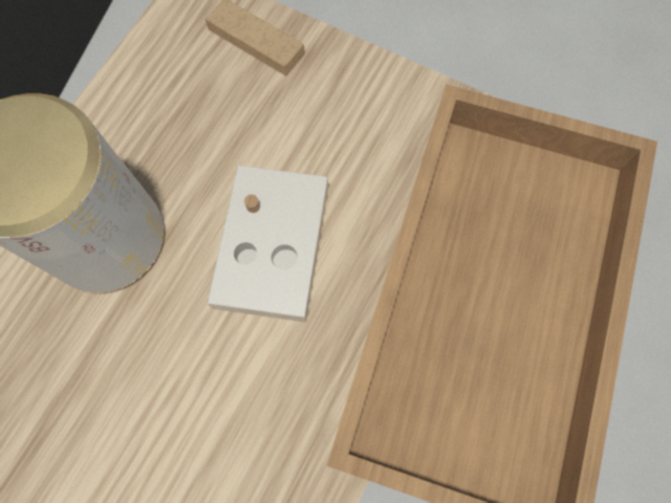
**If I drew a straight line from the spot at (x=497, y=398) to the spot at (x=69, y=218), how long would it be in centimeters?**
About 24.3 centimetres

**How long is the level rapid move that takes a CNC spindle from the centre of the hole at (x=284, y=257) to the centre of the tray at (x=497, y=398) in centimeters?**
About 12.8 centimetres

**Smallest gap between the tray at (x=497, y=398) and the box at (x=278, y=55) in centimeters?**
About 10.4 centimetres

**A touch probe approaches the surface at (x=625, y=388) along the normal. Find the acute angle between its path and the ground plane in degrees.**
About 90°

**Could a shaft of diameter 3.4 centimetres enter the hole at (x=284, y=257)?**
Nope

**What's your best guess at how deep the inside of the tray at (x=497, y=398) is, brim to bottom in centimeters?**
About 2.8 centimetres

